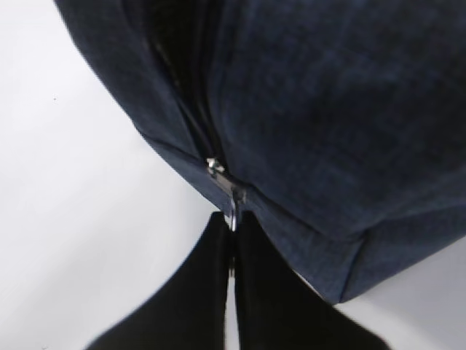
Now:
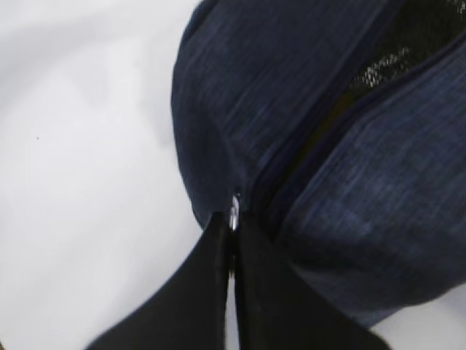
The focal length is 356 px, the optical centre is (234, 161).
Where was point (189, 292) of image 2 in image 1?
on the gripper
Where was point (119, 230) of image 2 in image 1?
[72, 161]
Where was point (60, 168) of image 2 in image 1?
[3, 88]
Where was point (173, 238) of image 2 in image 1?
[138, 169]
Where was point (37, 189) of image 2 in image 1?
out of view
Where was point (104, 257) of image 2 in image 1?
[53, 192]
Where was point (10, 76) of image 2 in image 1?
out of view
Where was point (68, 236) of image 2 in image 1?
[10, 168]
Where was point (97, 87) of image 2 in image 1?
out of view
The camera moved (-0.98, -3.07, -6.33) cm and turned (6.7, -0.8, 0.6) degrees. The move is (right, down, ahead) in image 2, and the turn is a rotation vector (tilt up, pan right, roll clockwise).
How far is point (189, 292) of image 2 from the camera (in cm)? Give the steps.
Same point in image 1: it moves with the camera, so can't triangulate
Depth: about 7.3 cm
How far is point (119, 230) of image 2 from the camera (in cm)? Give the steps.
Same point in image 1: (72, 161)
Lens distortion: small
Corrected for the turn = (72, 161) rotated by (-6.7, 0.8, -0.6) degrees = (77, 204)
Parallax in x = 77 - 119 = -42 px
Pixels from centre = 77 - 234 = -157 px
Depth = (focal length * move right - pixels from centre * move ahead) / parallax = (356 * (-0.98) - (-157) * (-6.33)) / (-42) = (-348.88 - 993.81) / (-42) = -1342.69 / (-42) = 32.0 cm
